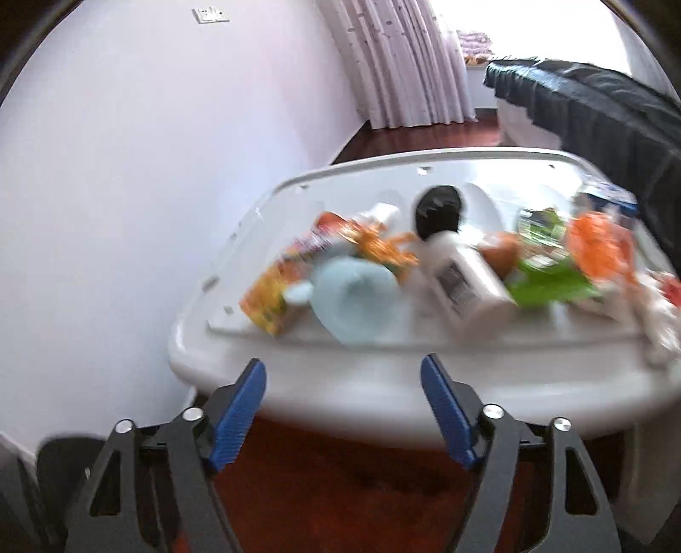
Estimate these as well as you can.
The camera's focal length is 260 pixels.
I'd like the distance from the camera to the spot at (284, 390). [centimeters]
About 20.7cm
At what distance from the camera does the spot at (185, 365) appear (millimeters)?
About 260mm
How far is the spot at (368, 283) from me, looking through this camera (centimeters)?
About 19.3cm
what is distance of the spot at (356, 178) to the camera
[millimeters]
About 431mm
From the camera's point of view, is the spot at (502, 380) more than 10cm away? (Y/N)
Y
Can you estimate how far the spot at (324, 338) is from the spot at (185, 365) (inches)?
About 6.9in
